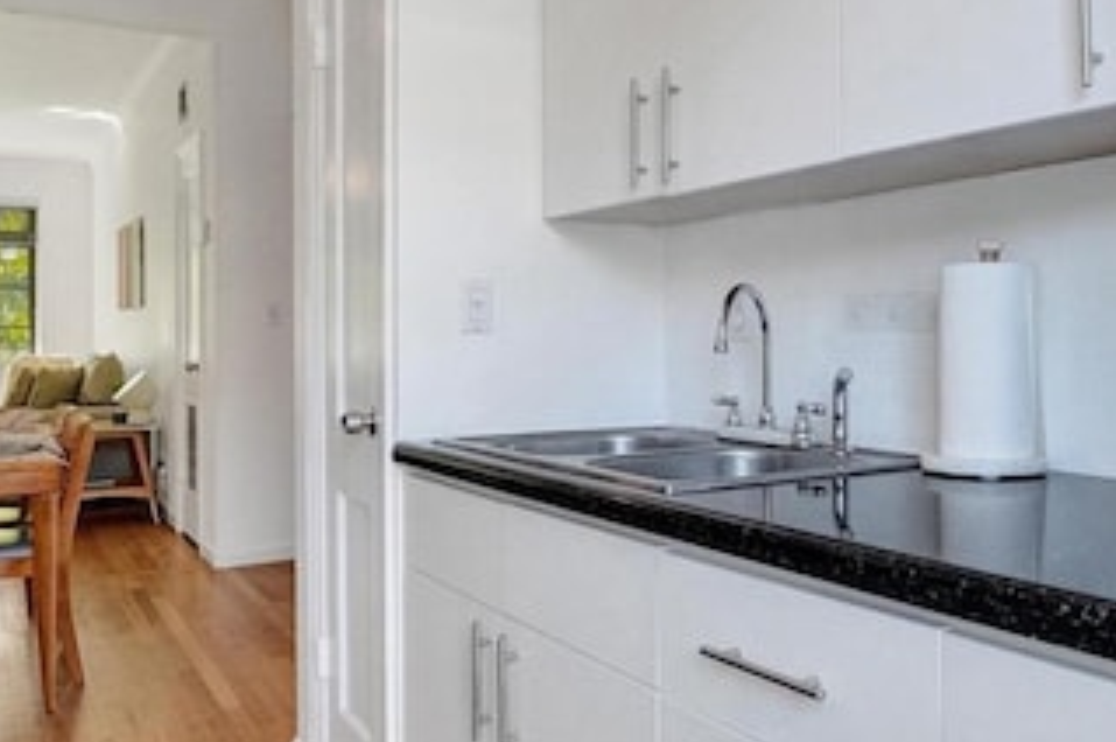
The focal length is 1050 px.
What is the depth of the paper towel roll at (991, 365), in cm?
154.0
